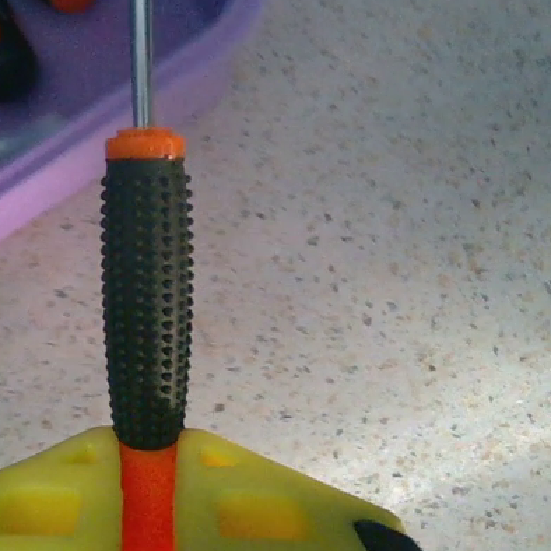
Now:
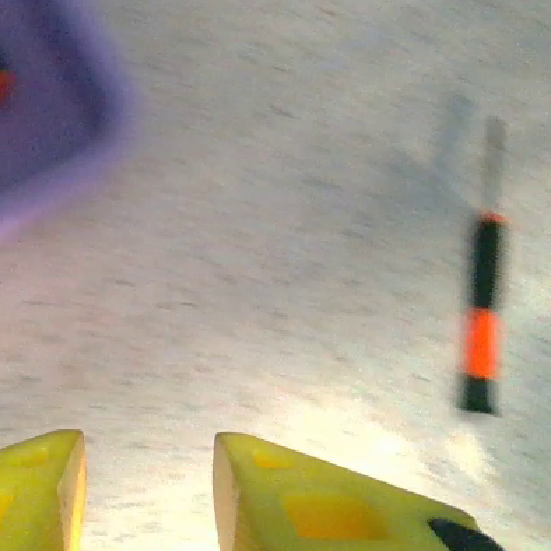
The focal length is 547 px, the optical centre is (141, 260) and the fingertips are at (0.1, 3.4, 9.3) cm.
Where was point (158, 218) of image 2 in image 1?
[300, 130]
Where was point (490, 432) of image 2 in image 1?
out of view
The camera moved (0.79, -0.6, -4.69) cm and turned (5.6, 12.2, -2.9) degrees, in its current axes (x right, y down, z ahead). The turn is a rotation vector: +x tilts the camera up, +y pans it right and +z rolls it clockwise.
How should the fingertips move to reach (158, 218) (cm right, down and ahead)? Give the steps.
Match in image 1: (300, 130)
Lens distortion: small
With the camera's turn undone = (300, 130) rotated by (-5.6, -12.2, 2.9) degrees = (182, 194)
Disparity in x = 182 - 158 = 24 px
Pixels from centre = 182 - 141 = 41 px
Depth = (focal length * move right - pixels from centre * move ahead) / disparity = (547 * 0.79 - 41 * (-4.69)) / 24 = (432.13 - (-192.29)) / 24 = 624.42 / 24 = 26.0 cm
Right of the camera = (x - centre x) * depth / focal length = (158 - 141) * 26.0 / 547 = 0.8 cm
Down from the camera = (y - centre y) * depth / focal length = (218 - 260) * 26.0 / 547 = -2.0 cm
From the fingertips = (right, down, depth) - fingertips = (0.8, -2.0, 26.0) - (0.1, 3.4, 9.3) = (0.7, -5.4, 16.7) cm
Would the fingertips close on that exact spot? no
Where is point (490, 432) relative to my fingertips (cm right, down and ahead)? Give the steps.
Match in image 1: out of view, so can't triangulate
Estimated depth ~ 25.9 cm
Right of the camera ~ 16.8 cm
Down from the camera ~ 8.3 cm
From the fingertips = (right, down, depth) - fingertips = (16.8, 8.3, 25.9) - (0.1, 3.4, 9.3) = (16.7, 4.9, 16.6) cm
Would the fingertips close on that exact spot? no
